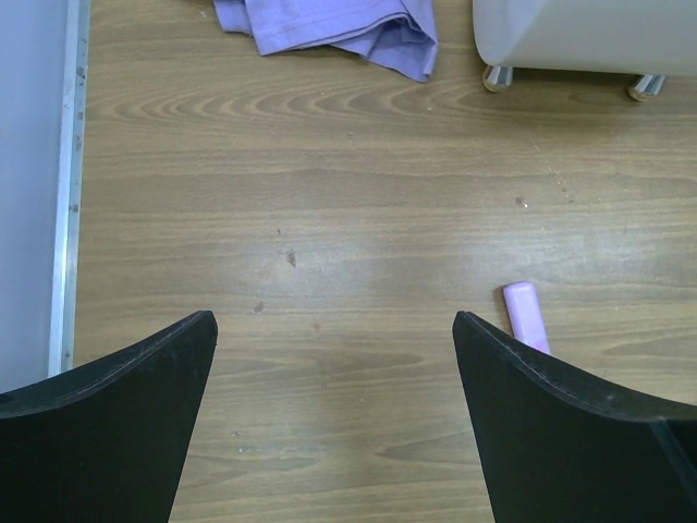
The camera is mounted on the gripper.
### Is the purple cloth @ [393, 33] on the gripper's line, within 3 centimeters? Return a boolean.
False

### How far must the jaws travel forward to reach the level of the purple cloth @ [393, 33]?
29.8 centimeters

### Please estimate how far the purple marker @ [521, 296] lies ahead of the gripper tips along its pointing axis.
11.0 centimeters

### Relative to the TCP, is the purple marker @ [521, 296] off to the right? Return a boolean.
True

